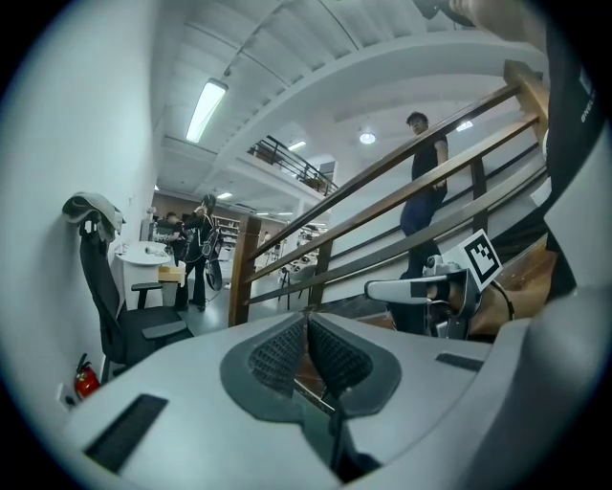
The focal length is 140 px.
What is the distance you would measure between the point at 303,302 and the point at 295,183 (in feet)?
10.438

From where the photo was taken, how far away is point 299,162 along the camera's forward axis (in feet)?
14.033

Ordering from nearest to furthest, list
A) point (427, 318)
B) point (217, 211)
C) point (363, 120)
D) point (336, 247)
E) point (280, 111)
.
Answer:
1. point (427, 318)
2. point (280, 111)
3. point (336, 247)
4. point (363, 120)
5. point (217, 211)

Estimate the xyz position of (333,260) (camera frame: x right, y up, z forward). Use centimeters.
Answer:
(47.2, -29.1, 232.1)

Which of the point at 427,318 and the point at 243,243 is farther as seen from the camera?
the point at 243,243

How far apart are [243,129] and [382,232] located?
2441 millimetres

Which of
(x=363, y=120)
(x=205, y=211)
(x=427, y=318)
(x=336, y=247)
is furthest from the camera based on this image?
(x=363, y=120)

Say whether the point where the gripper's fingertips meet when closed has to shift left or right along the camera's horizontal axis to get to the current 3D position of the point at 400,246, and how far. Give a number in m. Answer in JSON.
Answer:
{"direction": "right", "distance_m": 0.367}

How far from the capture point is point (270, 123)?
1408 mm

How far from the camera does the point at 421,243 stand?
455 mm

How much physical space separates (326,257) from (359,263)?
1806mm

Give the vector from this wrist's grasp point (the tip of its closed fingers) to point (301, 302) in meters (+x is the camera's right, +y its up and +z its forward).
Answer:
(-0.059, -1.101, 2.553)

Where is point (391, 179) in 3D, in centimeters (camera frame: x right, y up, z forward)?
(126.9, 92.6, 182.2)

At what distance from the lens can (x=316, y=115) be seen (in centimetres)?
288.0

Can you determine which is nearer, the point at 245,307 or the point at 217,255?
the point at 245,307

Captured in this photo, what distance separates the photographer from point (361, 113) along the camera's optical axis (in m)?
2.703

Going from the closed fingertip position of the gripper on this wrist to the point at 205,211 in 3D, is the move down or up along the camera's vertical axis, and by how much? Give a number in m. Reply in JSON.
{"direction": "up", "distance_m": 0.463}

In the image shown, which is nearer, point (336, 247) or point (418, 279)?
point (418, 279)

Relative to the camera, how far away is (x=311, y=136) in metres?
3.431

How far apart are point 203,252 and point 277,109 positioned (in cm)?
190.5

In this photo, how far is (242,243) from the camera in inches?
50.51

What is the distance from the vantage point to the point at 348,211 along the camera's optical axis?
2256 mm

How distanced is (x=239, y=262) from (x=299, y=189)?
3.471 m

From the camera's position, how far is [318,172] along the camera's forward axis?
4.502 m

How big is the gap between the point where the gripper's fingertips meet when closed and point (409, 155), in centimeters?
70.4

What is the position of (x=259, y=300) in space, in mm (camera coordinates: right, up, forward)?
(-374, -478, 1137)

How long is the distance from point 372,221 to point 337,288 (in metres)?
1.131
